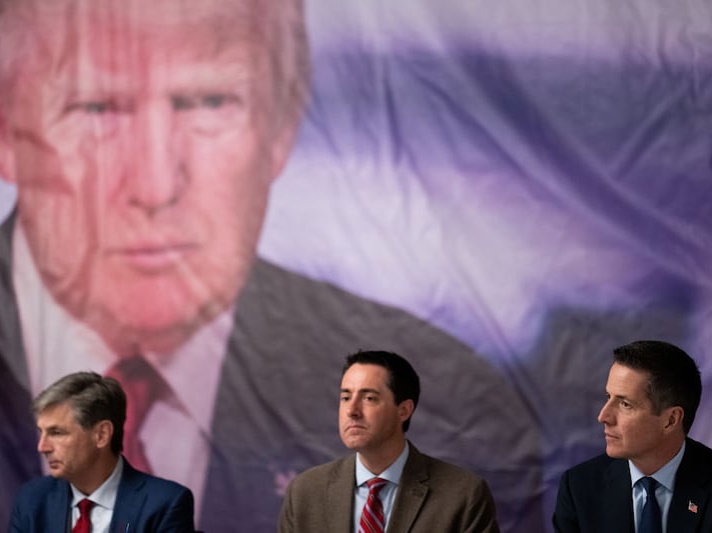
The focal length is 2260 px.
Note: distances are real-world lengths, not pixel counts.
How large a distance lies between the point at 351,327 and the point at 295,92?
2.88 ft

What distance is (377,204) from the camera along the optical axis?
7.91m

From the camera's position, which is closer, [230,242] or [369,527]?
[369,527]

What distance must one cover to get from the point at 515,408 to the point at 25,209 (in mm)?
2133

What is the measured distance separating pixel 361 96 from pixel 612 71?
37.9 inches

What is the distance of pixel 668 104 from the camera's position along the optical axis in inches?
293

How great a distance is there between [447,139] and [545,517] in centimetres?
134

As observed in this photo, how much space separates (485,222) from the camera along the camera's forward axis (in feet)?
25.2

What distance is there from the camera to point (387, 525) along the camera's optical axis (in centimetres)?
648

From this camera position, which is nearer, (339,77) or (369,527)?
(369,527)

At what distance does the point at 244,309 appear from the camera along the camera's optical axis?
8.17 meters

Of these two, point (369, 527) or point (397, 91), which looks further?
point (397, 91)

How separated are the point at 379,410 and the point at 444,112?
5.07 feet

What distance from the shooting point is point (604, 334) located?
745 centimetres

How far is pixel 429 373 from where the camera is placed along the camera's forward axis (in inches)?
305

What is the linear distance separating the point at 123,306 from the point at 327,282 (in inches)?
33.1

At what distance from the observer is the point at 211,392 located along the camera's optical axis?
816 centimetres

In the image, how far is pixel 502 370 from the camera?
7621 mm

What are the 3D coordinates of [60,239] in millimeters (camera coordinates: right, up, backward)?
(-1109, 101, -8477)

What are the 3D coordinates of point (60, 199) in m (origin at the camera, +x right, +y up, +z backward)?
(-1.11, 0.25, -8.48)

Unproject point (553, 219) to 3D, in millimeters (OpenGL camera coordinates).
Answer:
(662, 158, -7574)
